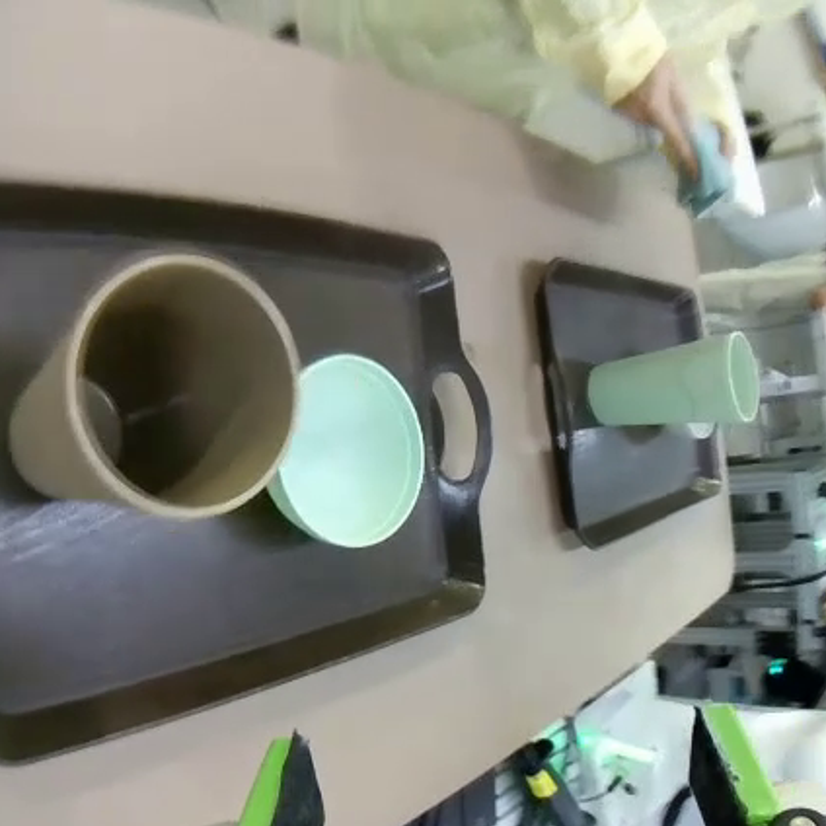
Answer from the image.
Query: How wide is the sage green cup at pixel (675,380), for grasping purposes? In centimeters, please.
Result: 7.6 centimeters
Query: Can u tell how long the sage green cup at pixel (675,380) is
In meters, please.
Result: 0.180 meters
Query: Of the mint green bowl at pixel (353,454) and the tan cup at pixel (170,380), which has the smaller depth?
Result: the tan cup
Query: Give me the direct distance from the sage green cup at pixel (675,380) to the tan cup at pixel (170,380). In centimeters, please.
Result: 48.3 centimeters
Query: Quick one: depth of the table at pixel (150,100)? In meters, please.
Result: 0.358 meters
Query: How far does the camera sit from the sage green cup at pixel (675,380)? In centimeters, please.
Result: 65.2 centimeters
